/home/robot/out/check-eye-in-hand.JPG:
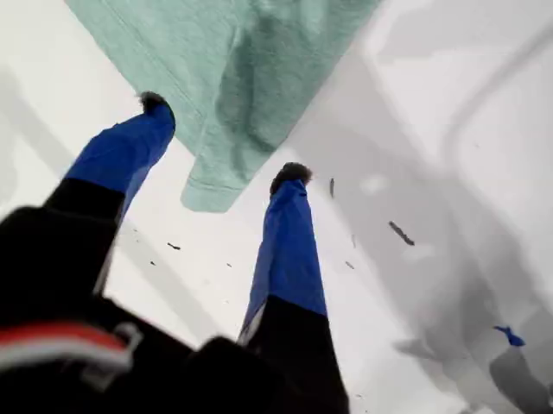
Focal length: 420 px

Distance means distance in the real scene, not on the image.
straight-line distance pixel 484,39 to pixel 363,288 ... 0.13 metres
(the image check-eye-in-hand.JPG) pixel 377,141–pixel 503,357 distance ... 0.13 metres
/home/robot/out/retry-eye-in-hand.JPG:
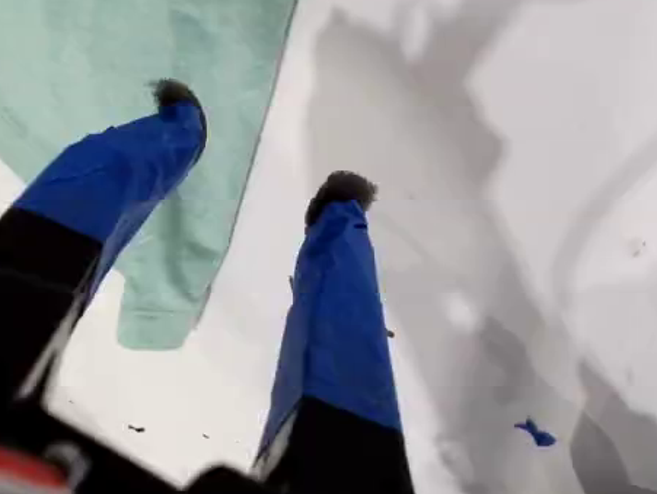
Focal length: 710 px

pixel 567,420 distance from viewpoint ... 0.26 metres
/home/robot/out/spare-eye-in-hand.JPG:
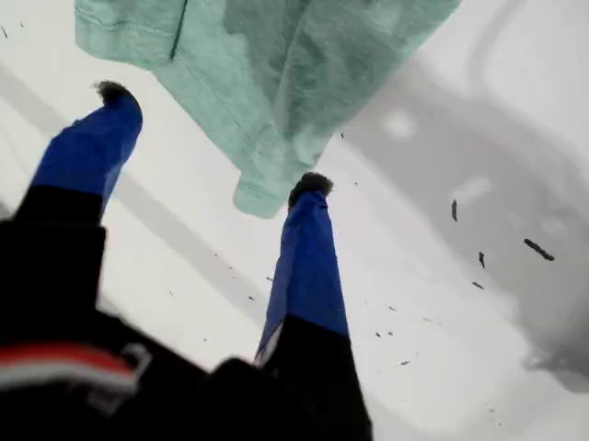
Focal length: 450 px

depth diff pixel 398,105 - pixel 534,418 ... -0.08 metres
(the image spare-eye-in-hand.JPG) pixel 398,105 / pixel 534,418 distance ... 0.21 metres
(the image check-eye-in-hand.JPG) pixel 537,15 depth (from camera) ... 0.14 metres
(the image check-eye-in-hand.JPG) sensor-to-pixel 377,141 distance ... 0.18 metres
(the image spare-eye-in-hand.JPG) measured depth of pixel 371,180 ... 0.21 metres
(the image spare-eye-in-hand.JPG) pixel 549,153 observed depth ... 0.18 metres
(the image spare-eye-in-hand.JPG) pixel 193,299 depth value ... 0.32 metres
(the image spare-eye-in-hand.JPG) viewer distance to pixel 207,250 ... 0.29 metres
